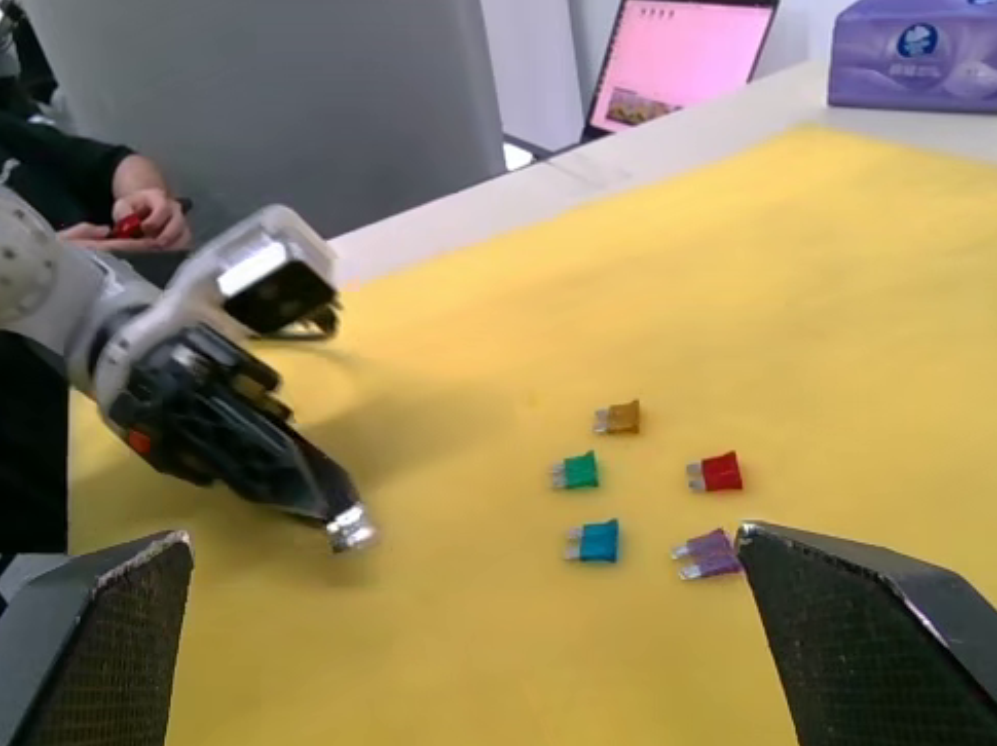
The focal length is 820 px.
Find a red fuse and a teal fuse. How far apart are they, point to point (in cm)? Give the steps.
Red fuse: at (718, 473), depth ~ 28.4 cm
Teal fuse: at (578, 473), depth ~ 30.5 cm
Offset across the image ~ 4.4 cm
Depth offset = 30.5 - 28.4 = 2.1 cm
Straight-line distance = sqrt(offset across the image**2 + depth offset**2) = sqrt(4.4**2 + 2.1**2) = 4.9 cm
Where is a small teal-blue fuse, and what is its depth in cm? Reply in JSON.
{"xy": [595, 545], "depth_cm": 27.5}
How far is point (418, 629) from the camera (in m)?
0.268
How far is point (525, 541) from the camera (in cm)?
28.8
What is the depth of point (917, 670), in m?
0.069
